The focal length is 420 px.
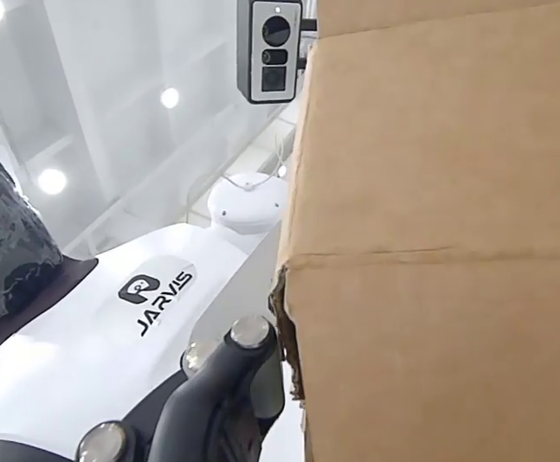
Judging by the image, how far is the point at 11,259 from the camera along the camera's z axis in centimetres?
46.2

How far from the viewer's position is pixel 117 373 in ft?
1.15

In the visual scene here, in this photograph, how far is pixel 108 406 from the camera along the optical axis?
0.34 metres

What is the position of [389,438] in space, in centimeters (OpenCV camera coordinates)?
(1.5, 3.1, 5.9)

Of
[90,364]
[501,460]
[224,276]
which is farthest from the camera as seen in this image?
[224,276]

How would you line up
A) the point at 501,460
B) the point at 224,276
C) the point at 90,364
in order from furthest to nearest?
the point at 224,276 > the point at 90,364 > the point at 501,460

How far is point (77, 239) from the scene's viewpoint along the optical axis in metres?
4.66

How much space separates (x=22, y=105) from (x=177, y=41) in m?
1.92

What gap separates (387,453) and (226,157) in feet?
20.63

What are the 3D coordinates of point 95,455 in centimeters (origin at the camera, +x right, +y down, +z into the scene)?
(-3.3, 4.0, 7.7)

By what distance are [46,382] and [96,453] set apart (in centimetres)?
33.8

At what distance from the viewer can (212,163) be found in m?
5.99

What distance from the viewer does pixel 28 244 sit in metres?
0.47

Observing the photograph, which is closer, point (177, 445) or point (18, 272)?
point (177, 445)

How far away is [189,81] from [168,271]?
5.39 metres

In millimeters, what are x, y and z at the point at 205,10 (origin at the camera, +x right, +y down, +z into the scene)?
(-956, -2674, 5192)

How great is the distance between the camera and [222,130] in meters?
6.00

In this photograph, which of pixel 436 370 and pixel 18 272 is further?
pixel 18 272

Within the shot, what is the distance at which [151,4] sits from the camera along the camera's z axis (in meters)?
4.58

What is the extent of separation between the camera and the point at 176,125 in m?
5.41

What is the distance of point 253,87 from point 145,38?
16.545ft

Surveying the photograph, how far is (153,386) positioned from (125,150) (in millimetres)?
4960
